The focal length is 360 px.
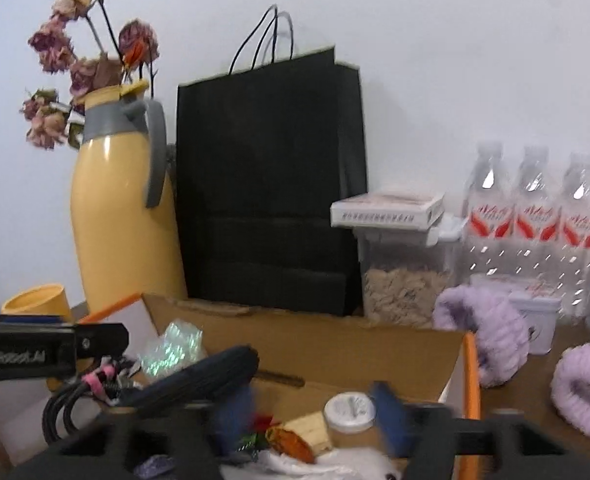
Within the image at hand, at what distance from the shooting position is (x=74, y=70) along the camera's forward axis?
41.1cm

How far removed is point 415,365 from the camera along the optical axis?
259 mm

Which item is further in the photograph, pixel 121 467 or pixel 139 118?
pixel 139 118

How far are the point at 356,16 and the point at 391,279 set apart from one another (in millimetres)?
382

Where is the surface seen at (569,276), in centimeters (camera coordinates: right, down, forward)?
(34.5, 3.0, 36.2)

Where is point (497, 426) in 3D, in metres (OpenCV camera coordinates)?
(0.050, 0.044, 0.071)

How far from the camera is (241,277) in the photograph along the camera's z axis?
48.6cm

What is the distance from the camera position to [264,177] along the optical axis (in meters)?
0.449

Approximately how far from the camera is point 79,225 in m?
0.391

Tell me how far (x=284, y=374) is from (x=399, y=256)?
173 mm

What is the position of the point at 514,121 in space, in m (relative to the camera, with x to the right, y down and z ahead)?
(0.281, -0.169, 0.399)

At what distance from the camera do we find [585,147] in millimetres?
358

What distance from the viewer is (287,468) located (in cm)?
12.7

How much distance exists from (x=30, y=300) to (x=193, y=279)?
25.1 centimetres

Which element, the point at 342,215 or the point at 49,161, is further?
the point at 49,161

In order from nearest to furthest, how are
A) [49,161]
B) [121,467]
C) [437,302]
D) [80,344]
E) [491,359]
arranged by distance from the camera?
[121,467]
[80,344]
[491,359]
[437,302]
[49,161]

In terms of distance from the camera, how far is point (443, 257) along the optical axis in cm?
35.5

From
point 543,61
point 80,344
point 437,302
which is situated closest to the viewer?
point 80,344

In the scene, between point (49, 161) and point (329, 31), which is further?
point (49, 161)

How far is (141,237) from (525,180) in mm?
472

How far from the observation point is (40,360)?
113 mm

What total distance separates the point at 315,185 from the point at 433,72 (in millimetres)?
235

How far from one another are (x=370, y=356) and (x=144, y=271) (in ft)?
0.910
